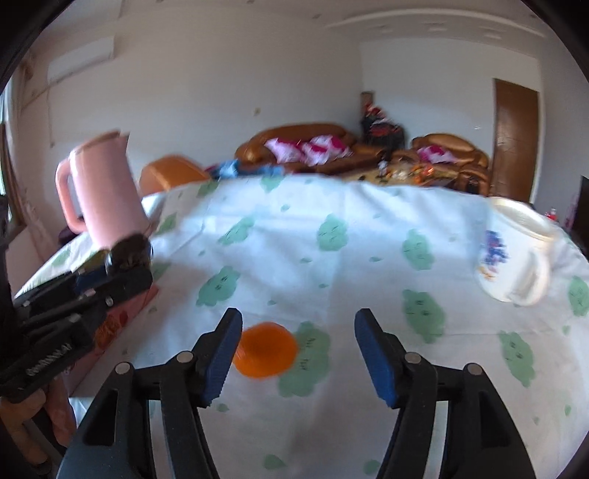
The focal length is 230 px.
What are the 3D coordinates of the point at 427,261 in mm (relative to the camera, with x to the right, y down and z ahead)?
(165, 10, 254)

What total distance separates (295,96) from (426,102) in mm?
2295

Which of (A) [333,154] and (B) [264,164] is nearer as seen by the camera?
(B) [264,164]

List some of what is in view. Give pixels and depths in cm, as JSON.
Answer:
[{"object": "fruit", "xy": [128, 251], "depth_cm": 11.9}, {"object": "orange", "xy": [264, 354], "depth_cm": 13.9}, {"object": "white cloth", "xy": [368, 240], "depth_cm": 29.9}]

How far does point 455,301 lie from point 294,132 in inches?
118.24

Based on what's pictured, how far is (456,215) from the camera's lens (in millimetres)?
266

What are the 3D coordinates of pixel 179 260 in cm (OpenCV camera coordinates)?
(-17.1, 0.9, 29.8)

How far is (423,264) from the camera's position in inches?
9.81

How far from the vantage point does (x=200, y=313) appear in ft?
0.693

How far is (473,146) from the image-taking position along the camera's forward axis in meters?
2.396

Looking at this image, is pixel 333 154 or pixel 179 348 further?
pixel 333 154

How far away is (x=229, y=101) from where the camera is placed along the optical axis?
2.198 m

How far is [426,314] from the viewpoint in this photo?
184 millimetres

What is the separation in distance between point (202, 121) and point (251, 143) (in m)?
0.661

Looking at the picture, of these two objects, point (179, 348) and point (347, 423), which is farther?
point (179, 348)

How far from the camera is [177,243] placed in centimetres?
34.1

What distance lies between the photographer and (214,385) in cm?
6.9

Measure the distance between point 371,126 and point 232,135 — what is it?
2456 millimetres
